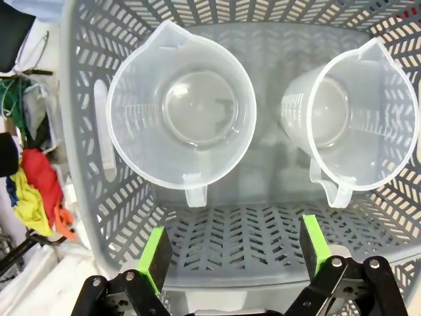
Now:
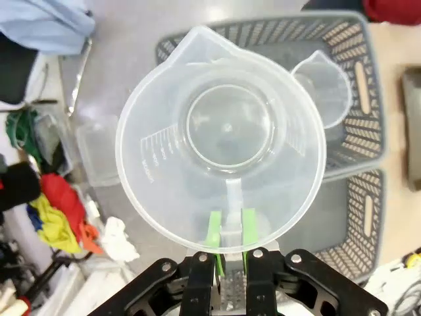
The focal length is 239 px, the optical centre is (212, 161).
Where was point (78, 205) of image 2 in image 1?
[56, 186]
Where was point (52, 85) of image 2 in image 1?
[50, 56]
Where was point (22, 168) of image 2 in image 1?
[4, 138]
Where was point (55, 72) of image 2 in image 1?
[55, 42]
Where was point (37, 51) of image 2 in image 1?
[35, 17]
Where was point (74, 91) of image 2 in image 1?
hidden
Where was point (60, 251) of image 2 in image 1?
[33, 230]
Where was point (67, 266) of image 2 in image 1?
[41, 246]
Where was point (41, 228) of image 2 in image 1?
[16, 204]
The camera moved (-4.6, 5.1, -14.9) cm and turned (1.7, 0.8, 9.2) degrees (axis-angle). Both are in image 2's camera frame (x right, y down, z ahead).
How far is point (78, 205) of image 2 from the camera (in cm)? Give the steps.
Match in image 1: (56, 186)
Lens distortion: too large to triangulate
Depth ≈ 124.2 cm
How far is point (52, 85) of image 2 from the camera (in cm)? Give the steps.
Match in image 1: (50, 56)
Lens distortion: too large to triangulate
Depth ≈ 129.9 cm
